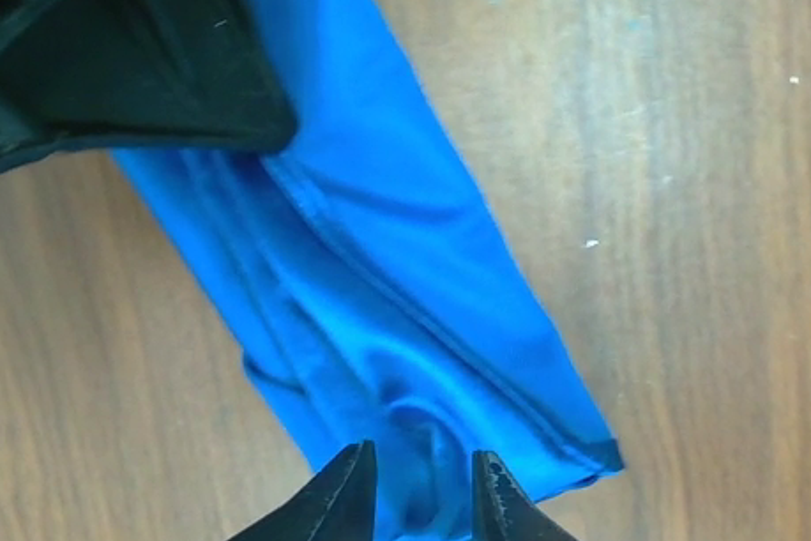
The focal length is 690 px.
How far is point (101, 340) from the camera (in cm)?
21.8
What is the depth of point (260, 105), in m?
0.183
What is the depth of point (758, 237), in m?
0.215
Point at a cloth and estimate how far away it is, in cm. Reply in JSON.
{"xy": [348, 251], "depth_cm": 20.6}
